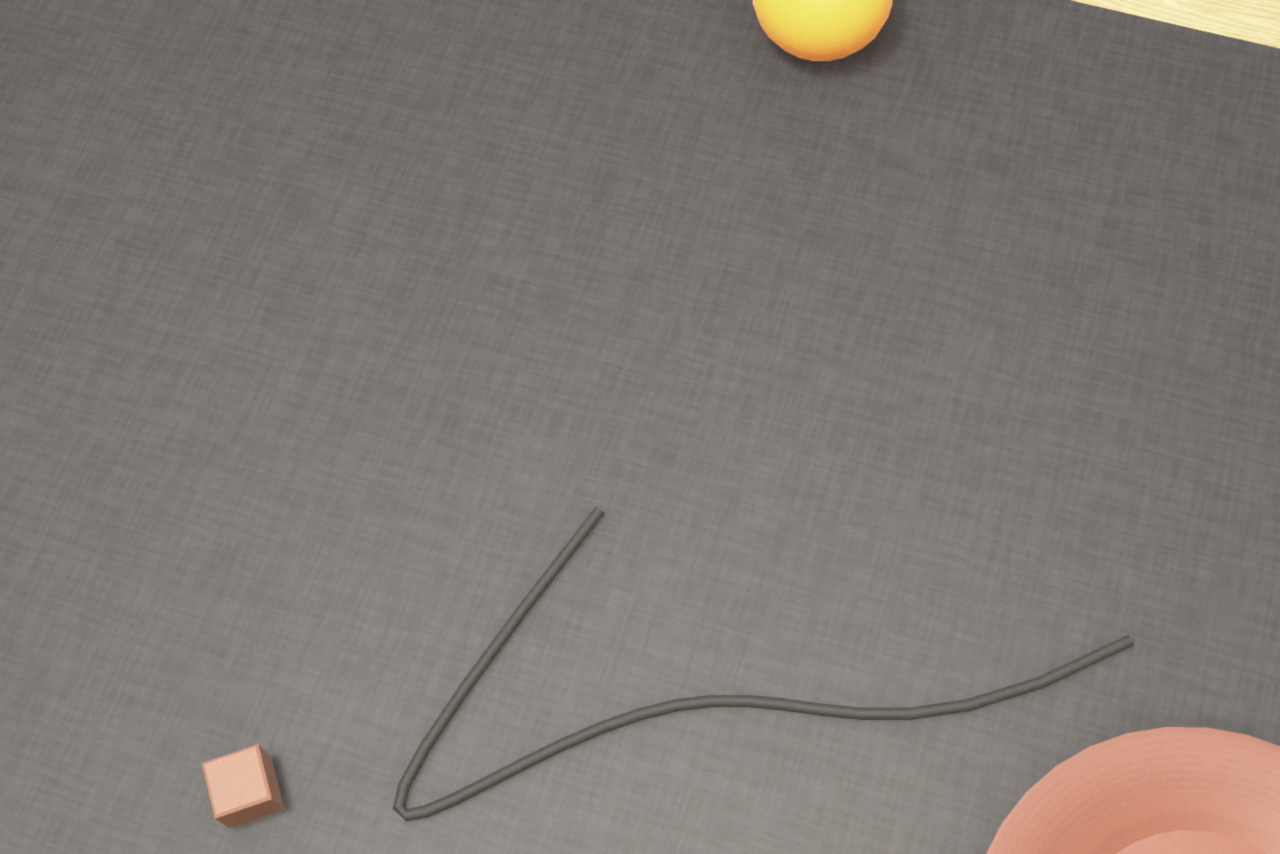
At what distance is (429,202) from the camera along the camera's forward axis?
3.100 feet

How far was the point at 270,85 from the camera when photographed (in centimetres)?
98.1

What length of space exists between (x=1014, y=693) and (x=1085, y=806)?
0.063 meters

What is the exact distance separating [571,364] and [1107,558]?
0.972ft

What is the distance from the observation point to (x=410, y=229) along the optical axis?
93.8cm

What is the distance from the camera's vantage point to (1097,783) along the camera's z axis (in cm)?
78.8

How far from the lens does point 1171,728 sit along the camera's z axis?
795mm

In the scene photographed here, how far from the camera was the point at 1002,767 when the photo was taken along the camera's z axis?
2.643 ft

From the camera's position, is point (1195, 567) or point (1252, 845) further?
point (1195, 567)

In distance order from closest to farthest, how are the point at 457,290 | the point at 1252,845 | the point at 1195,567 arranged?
the point at 1252,845 < the point at 1195,567 < the point at 457,290

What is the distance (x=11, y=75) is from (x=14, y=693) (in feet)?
1.242

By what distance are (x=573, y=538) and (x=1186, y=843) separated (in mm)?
329

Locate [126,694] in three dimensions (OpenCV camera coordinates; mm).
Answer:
(-257, 134, 837)

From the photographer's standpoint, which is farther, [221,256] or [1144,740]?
[221,256]

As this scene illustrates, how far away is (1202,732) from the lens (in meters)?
0.794

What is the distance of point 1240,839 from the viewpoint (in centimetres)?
78.4

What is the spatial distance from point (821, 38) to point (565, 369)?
0.765 feet

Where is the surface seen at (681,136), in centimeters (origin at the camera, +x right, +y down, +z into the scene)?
(2.4, -16.6, 95.6)

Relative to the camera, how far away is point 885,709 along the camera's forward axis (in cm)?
81.4

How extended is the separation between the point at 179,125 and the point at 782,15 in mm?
354

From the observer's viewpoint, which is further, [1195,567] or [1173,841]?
[1195,567]

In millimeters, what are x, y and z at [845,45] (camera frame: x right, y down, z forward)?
(115, -213, 933)

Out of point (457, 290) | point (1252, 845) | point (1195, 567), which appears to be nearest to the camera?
point (1252, 845)
